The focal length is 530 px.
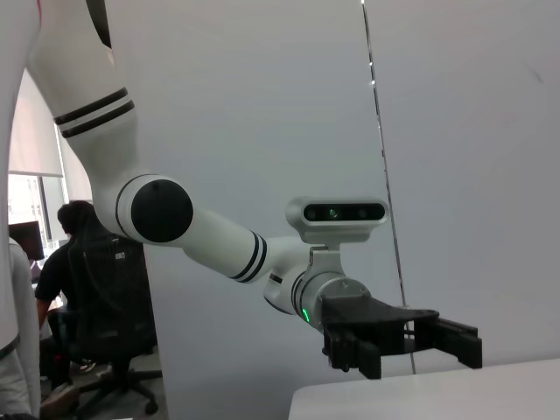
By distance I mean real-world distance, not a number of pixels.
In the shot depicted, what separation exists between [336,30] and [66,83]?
44.2 cm

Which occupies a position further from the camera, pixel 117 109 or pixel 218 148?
pixel 218 148

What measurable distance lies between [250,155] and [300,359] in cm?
28.6

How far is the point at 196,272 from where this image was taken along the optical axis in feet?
2.389

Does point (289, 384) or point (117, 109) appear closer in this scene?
point (117, 109)

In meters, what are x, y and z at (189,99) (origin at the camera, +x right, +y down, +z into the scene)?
(-0.132, -0.153, 0.726)

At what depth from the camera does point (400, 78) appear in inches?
27.43

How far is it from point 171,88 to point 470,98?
398mm

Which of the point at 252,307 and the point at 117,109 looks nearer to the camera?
the point at 117,109

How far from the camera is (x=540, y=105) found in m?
0.688

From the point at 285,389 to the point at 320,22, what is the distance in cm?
49.7

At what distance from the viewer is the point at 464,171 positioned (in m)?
0.698

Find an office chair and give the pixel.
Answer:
(115, 293)

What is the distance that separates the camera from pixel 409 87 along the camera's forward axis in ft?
2.287

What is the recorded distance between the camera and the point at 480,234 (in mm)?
699

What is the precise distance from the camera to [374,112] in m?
0.704

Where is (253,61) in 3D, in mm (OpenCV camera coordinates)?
(-44, -202, 717)

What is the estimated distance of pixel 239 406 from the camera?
2.406 feet
